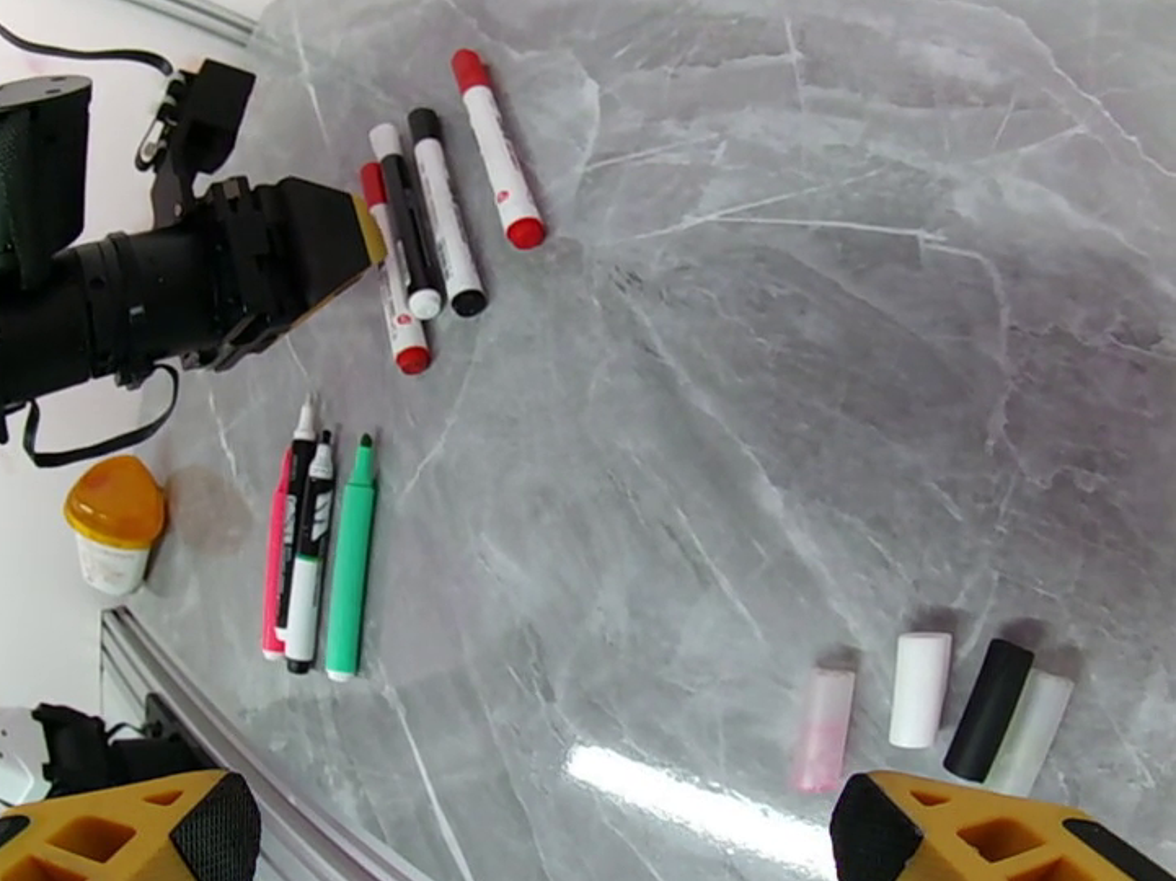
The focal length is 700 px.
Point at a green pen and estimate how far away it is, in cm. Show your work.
Location: (358, 498)
Endpoints: (339, 681), (364, 435)
Span in the image = √((364 − 339)² + (681 − 435)²) = 247 px
Real span ≈ 12.2 cm
Distance = focal length × real span ÷ span in the image = 700 × 12.2 ÷ 247 = 34.6 cm
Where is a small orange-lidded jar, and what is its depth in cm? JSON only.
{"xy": [118, 501], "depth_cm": 50.1}
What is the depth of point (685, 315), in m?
0.24
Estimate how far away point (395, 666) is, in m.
0.32
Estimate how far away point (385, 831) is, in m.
0.31
